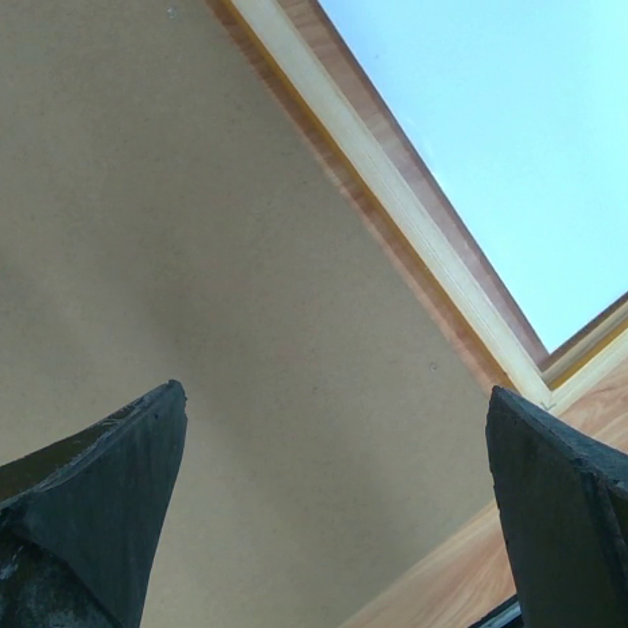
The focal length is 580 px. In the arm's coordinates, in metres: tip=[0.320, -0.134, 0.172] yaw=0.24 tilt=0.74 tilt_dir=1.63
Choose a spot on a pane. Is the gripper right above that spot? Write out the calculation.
Pane: at (600, 115)
Spot straight below the gripper: (284, 312)
Offset right in the image ≈ 0.172 m
Offset up in the image ≈ 0.107 m
Image right, in the arm's axes = (cos(yaw), sin(yaw)) = (cos(0.24), sin(0.24)) = (0.971, 0.238)
Image up, in the arm's axes = (-sin(yaw), cos(yaw)) = (-0.238, 0.971)
Move = offset right × image right + offset up × image up = 0.172 × (0.971, 0.238) + 0.107 × (-0.238, 0.971) = (0.142, 0.145) m
New position = tip + move = (0.320, -0.134) + (0.142, 0.145) = (0.462, 0.011) m
Length of the move = √(0.142² + 0.145²) = 0.203 m
Lined up (within 0.02 m)? 0.203 ≥ 0.02, so no
